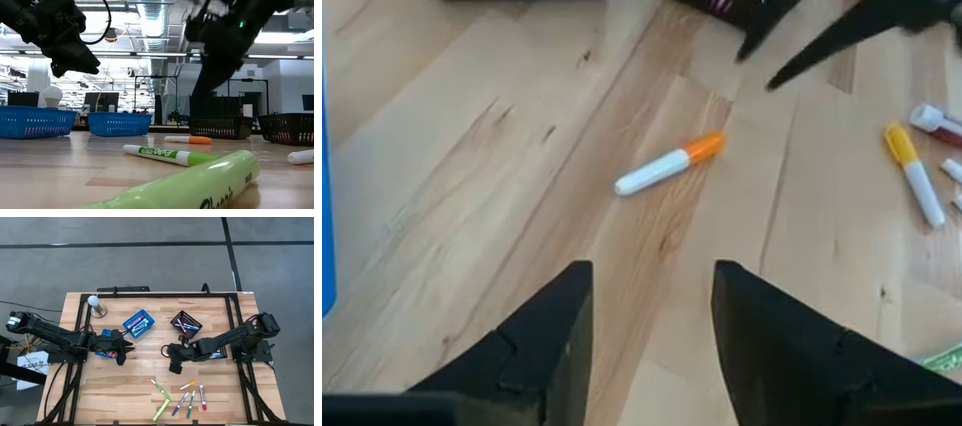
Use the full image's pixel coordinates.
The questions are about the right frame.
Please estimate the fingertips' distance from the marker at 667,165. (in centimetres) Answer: The gap from the gripper tips to the marker at 667,165 is around 20.3 cm.
